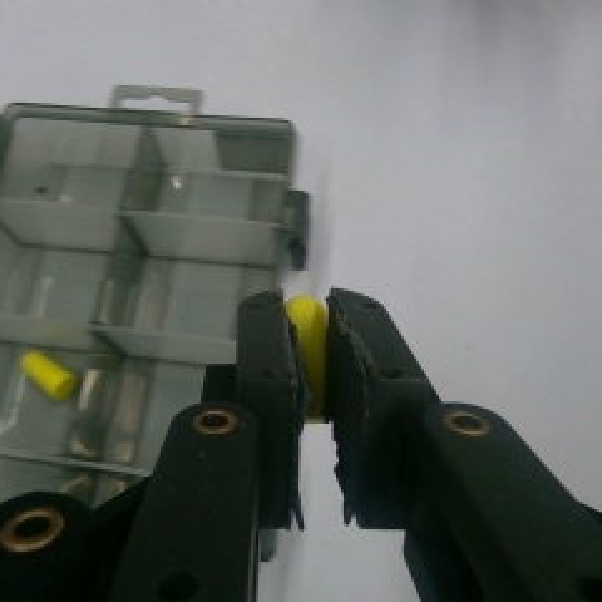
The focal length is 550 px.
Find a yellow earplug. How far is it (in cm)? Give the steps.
Location: (41, 369)
Edge pixels: (24, 358), (71, 392)
Span in pixels = sqrt((71 - 24)^2 + (392 - 358)^2) = 58 px
Physical span ≈ 2.5 cm
Depth = focal length * physical span / span in pixels = 550 * 2.5 / 58 = 23.7 cm
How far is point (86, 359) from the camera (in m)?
0.24
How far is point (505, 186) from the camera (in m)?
0.26
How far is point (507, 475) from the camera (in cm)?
6.0
